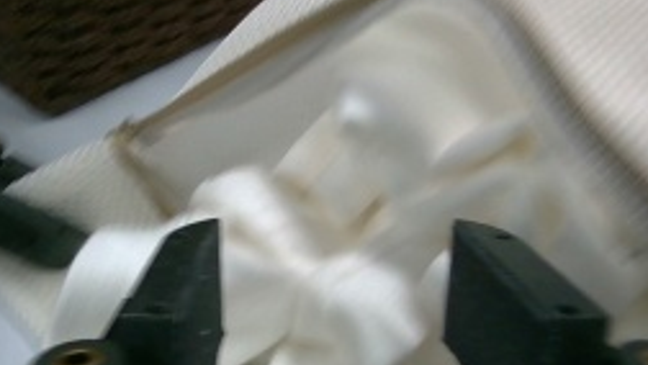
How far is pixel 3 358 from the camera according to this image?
179 millimetres

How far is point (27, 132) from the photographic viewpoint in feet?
0.912

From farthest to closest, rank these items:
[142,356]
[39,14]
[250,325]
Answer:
[39,14]
[250,325]
[142,356]

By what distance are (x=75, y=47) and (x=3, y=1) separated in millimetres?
40

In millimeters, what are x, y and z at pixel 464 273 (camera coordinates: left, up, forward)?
(-23, -15, 91)

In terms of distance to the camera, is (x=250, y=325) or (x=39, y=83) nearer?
(x=250, y=325)

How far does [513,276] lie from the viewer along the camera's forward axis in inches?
3.20

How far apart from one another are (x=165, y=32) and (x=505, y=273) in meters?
0.282

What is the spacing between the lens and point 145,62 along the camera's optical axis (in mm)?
318

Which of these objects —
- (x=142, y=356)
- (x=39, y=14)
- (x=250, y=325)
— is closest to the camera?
(x=142, y=356)

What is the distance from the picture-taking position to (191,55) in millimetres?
339

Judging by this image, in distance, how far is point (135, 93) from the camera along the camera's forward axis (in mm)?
307

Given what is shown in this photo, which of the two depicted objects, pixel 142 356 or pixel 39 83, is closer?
pixel 142 356

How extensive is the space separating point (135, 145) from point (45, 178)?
0.119 feet

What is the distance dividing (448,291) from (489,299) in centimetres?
1.4

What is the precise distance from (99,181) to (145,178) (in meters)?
0.018

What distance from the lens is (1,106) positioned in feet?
0.968

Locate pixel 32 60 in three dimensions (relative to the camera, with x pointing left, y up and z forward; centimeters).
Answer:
(14.3, 6.0, 26.9)

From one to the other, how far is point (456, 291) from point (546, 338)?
25 millimetres

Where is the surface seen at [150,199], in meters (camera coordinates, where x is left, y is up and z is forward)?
(0.067, -0.006, 0.210)

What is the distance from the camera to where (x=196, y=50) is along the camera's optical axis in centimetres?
34.2

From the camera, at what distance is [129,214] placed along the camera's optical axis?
8.29 inches
